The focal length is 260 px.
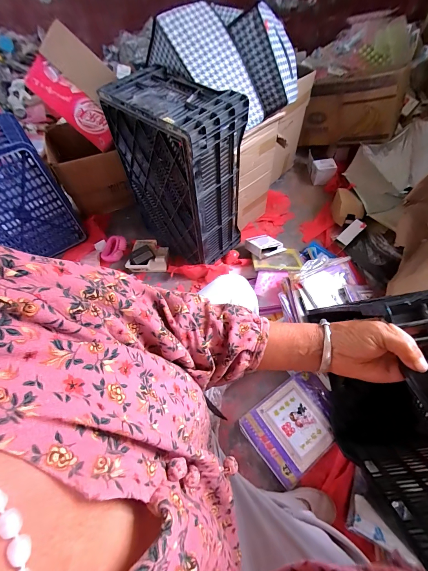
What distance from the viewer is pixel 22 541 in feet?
0.357

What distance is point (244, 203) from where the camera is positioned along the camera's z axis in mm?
1148

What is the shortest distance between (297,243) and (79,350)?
1171 mm

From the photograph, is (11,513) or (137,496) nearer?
(11,513)

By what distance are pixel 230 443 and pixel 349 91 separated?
1.696m

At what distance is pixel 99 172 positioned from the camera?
3.764 feet

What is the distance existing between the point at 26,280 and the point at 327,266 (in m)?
0.898

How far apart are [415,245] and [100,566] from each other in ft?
4.158

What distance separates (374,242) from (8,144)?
1.414m

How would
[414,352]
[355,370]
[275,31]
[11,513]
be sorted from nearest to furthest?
[11,513] → [414,352] → [355,370] → [275,31]

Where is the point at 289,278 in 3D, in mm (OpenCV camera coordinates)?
(260, -25, 914)

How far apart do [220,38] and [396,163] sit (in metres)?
1.051

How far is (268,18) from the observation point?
965 mm

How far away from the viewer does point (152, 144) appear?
76.0 centimetres

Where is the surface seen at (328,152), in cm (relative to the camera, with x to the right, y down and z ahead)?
(67.8, -78.7, 155.8)

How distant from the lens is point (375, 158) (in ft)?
4.596

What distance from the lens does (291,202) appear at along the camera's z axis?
1.327 meters

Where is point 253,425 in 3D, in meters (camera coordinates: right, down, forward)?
(0.120, 0.423, 0.796)

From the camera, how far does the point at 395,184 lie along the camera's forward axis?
1355 mm

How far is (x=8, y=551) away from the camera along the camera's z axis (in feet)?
0.350

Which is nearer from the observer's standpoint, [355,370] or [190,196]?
[355,370]

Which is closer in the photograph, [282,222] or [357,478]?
[357,478]

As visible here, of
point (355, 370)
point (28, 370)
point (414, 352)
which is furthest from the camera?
point (355, 370)
